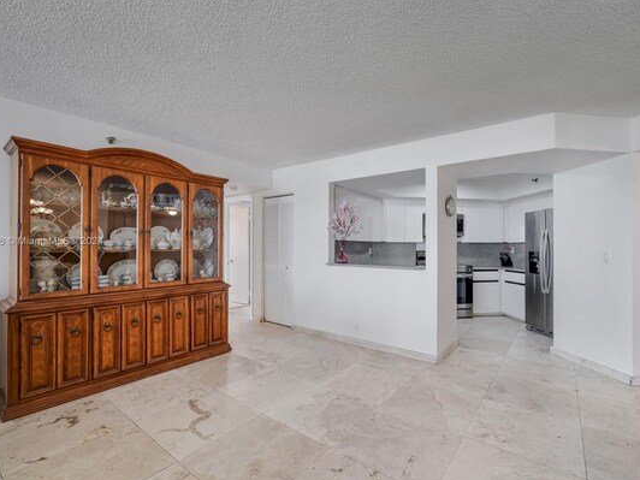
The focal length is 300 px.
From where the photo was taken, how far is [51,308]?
2.39m

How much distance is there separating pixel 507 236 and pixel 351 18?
17.3 ft

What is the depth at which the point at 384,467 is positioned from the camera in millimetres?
1671

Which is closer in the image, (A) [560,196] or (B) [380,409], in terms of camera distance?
(B) [380,409]

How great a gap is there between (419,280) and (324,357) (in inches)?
53.4

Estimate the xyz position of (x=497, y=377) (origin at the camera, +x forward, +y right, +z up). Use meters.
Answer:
(2.78, 1.68, -1.30)

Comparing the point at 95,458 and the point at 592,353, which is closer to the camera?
the point at 95,458

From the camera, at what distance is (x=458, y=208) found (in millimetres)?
5546

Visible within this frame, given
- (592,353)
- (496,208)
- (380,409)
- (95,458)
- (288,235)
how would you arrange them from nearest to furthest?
(95,458) → (380,409) → (592,353) → (288,235) → (496,208)

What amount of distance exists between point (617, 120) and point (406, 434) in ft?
10.5

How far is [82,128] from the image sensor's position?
2.93m

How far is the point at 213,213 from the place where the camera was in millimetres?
3584

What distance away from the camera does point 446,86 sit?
7.03 ft

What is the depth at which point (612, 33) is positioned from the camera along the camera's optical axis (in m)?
1.55

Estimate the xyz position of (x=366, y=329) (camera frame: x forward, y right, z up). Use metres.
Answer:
(3.75, 0.59, -1.11)

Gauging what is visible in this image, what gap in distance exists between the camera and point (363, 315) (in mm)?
3777

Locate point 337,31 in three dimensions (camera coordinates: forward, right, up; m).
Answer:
(1.63, 0.10, 1.11)

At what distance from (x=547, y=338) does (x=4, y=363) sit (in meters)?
5.63

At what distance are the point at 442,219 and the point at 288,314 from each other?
2.62 metres

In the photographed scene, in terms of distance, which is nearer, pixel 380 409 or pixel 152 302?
pixel 380 409

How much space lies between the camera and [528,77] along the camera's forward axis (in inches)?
78.4

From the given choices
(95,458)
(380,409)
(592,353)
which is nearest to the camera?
(95,458)

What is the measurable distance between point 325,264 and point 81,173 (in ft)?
8.86
